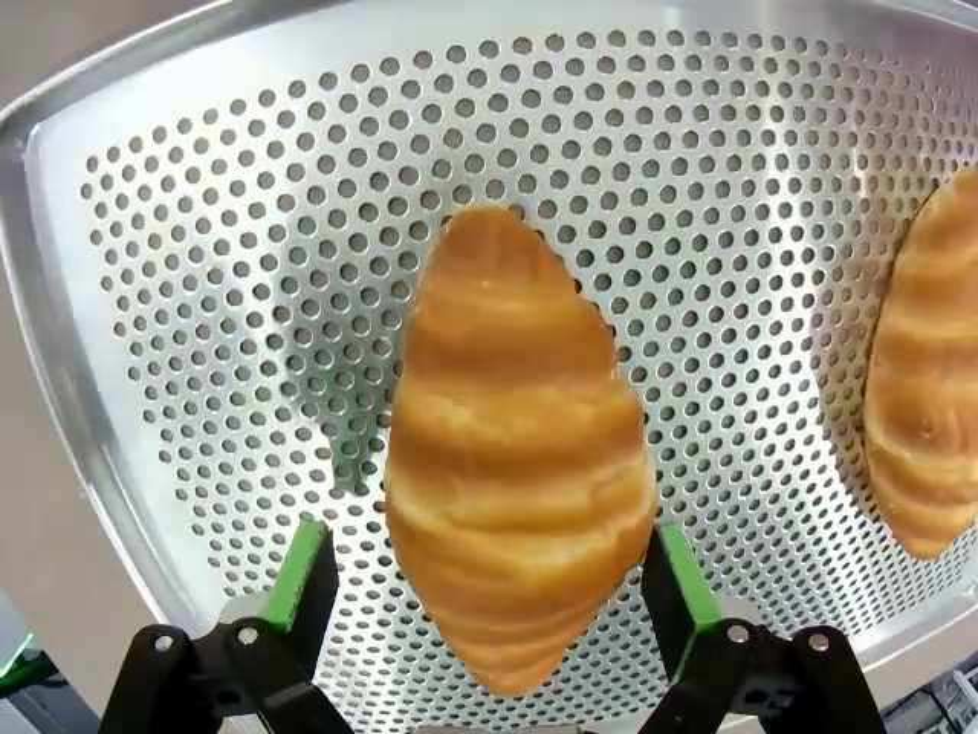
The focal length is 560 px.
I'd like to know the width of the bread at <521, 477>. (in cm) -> 5.9cm
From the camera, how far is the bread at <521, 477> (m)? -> 0.113m
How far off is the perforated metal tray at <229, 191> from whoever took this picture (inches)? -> 4.9in
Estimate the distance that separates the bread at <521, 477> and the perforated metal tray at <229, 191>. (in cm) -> 10.1cm
